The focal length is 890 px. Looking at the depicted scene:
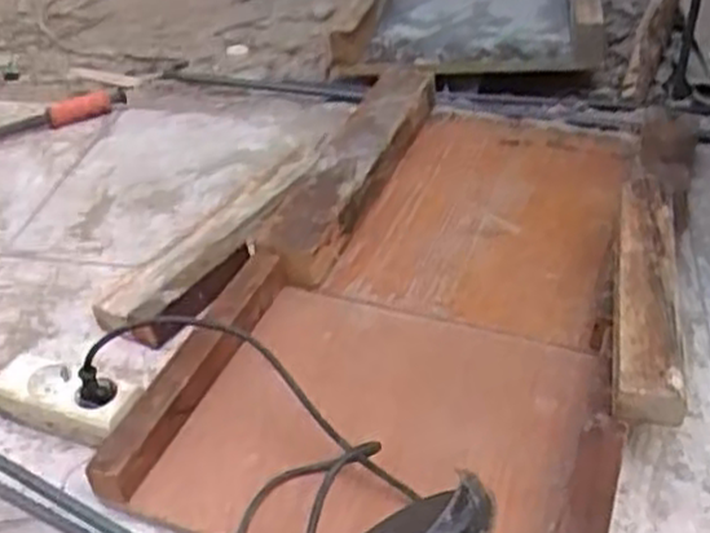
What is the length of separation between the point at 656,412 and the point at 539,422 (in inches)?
4.35

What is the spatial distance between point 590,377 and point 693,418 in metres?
0.10

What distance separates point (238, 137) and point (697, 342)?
67.5 cm

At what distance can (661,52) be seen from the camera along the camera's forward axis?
1.46 meters

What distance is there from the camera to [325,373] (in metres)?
0.87

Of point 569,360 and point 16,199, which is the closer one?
point 569,360

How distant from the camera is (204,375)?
807 millimetres

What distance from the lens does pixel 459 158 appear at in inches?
44.75

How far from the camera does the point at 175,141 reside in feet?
4.21

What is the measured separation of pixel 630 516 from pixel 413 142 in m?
0.59

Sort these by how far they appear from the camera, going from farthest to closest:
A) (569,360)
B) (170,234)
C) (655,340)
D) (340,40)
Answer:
(340,40), (170,234), (569,360), (655,340)

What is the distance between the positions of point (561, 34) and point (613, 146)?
1.343ft

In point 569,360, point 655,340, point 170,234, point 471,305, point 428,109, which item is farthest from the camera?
point 428,109

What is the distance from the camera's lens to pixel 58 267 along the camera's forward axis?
1.04 metres

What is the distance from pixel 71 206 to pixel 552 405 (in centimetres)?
65.8

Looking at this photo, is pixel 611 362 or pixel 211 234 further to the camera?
pixel 211 234

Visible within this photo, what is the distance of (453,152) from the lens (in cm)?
115.1

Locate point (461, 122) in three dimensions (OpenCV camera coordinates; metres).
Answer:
(0.145, -0.197, 1.215)

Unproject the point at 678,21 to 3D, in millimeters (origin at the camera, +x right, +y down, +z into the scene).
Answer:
(551, -417, 1518)

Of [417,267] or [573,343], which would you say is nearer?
[573,343]

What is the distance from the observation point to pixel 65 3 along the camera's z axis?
2091mm

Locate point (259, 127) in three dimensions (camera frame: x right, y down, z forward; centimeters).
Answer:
(-13.9, -20.2, 128.5)

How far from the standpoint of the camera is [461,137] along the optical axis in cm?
118.0
